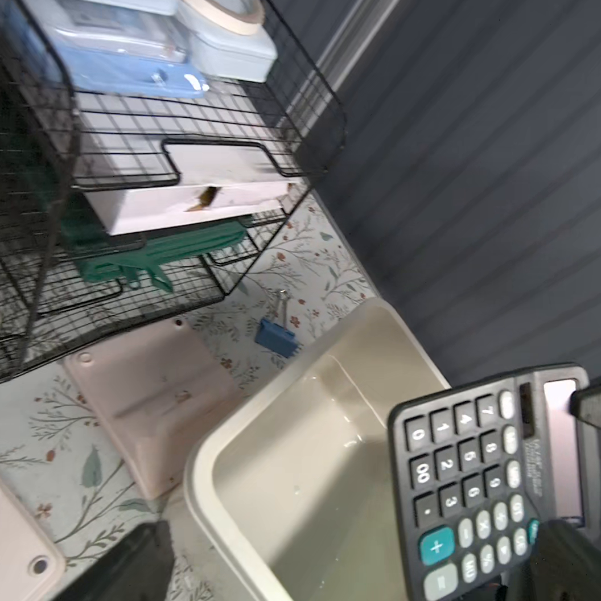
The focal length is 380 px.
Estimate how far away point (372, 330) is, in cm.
44.6
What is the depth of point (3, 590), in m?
0.245
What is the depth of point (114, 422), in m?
0.319
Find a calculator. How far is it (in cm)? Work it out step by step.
Pixel: (493, 455)
Edge pixels: (480, 381), (510, 567)
Apparent size = sqrt((510 - 480)^2 + (567 - 381)^2) = 188 px
Actual size ≈ 10.9 cm
Distance from the camera = focal length * actual size / apparent size = 380 * 10.9 / 188 = 22.0 cm
